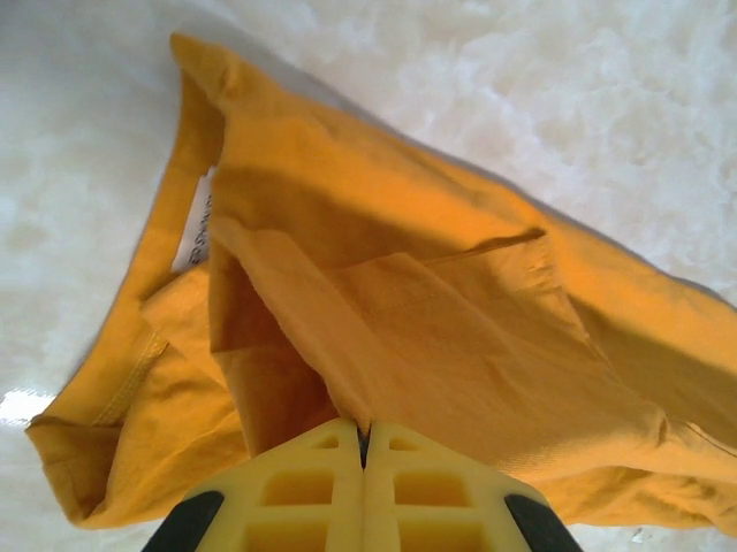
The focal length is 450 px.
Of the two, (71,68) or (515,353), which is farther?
(515,353)

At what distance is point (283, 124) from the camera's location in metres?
0.175

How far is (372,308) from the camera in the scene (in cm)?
20.4

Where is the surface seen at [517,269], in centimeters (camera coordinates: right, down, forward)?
(8.3, -0.5, 24.0)

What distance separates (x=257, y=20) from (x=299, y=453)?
0.168 metres

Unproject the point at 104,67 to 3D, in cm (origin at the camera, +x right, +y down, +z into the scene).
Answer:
(-9.2, -7.6, 16.1)

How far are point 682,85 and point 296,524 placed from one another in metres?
0.329

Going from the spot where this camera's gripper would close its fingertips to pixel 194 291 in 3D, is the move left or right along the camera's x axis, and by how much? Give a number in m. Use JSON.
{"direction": "left", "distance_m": 0.067}

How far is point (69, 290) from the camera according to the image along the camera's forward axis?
0.171 metres

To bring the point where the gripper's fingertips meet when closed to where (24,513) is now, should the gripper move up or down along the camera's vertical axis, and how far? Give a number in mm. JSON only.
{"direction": "down", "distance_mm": 60}

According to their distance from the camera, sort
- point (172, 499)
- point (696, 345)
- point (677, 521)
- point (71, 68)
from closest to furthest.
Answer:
point (71, 68) < point (172, 499) < point (696, 345) < point (677, 521)

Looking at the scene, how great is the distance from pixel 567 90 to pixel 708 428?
0.782 ft

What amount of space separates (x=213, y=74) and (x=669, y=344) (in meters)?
0.323

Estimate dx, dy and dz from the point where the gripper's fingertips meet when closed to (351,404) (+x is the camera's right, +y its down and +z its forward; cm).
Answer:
(-0.3, -0.8, 0.0)

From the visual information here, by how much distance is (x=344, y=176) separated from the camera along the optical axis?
0.194 m

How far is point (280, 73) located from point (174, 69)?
4.0 cm

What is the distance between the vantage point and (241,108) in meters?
0.165

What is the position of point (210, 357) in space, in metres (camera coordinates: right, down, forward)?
(-0.062, 0.032, 0.187)

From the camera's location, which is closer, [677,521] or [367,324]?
[367,324]

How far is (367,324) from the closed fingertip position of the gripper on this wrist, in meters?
0.105

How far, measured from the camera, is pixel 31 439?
17.2 cm

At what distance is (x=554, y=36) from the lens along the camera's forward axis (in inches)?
9.03

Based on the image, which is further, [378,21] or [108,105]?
[378,21]

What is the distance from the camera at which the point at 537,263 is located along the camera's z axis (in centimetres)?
24.3

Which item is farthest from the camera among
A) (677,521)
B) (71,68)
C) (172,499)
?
(677,521)

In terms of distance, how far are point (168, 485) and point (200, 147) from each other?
0.449ft

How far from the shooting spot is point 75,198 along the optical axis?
16.6 centimetres
